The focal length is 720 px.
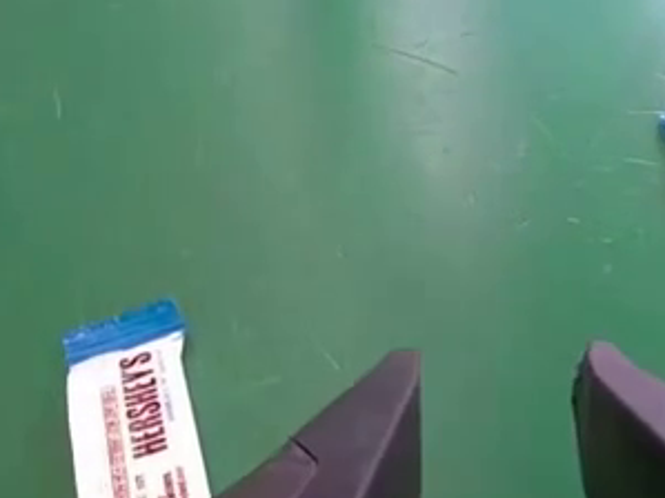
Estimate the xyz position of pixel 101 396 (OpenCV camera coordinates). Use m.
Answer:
(-0.061, 0.040, 0.203)

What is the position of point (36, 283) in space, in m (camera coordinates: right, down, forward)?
(-0.090, 0.011, 0.239)

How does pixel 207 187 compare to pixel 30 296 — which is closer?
pixel 30 296

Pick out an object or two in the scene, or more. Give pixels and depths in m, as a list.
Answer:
- bar (134, 412): 0.198 m

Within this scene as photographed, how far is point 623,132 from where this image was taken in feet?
0.828

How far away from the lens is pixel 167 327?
0.705ft

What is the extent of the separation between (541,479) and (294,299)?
90mm

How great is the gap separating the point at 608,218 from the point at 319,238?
95mm

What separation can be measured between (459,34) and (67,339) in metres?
0.189

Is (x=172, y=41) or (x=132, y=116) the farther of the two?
(x=172, y=41)

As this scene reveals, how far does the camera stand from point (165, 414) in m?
0.197

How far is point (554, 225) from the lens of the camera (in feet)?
0.755

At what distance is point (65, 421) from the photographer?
20.8 cm

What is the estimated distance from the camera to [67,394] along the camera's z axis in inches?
8.09

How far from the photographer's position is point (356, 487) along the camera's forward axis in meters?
0.064

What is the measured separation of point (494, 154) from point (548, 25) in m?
0.081

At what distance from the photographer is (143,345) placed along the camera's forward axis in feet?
0.695

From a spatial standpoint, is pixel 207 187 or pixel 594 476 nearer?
pixel 594 476
